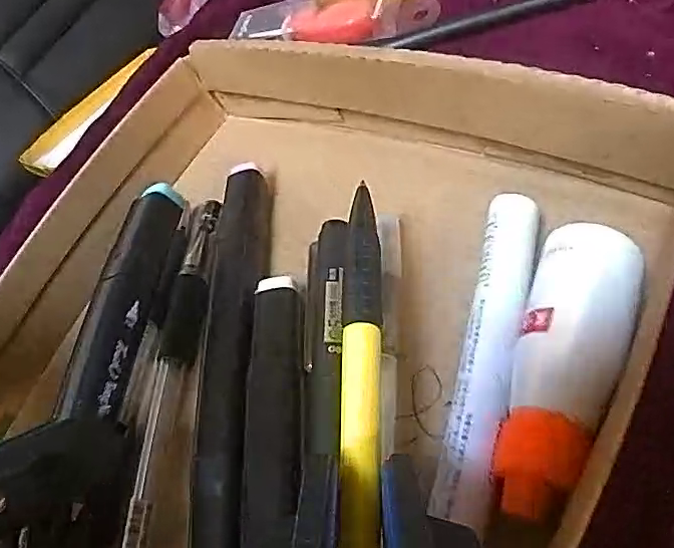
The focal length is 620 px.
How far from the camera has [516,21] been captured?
0.233 metres

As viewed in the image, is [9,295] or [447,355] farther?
[9,295]

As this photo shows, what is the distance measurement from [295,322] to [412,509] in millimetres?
85

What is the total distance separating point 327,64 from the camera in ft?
0.674

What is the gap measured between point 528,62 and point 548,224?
8.1 centimetres

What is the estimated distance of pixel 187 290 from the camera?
19.8 cm

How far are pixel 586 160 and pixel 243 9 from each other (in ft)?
0.716

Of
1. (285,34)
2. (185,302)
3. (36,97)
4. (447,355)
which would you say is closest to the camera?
(447,355)

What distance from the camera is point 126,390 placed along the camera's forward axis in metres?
0.177

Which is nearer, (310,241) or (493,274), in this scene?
(493,274)

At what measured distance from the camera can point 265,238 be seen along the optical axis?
20.6 cm

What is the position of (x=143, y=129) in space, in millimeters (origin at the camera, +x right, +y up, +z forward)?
(-80, 60, 242)

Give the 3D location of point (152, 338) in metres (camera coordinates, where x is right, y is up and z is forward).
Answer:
(-0.059, -0.020, 0.191)

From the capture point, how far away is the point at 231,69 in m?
0.239

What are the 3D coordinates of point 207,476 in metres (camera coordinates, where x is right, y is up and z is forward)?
(-0.034, -0.053, 0.153)

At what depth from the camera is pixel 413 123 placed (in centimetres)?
20.6

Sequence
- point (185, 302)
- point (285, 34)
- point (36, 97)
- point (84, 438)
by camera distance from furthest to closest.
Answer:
point (36, 97), point (285, 34), point (185, 302), point (84, 438)

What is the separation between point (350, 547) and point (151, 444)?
0.089m

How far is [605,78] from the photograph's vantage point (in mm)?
200

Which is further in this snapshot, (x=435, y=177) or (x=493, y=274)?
(x=435, y=177)

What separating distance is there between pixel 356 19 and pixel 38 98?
0.875 meters

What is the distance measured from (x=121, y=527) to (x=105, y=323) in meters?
0.063

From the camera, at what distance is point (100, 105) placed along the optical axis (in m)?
0.945
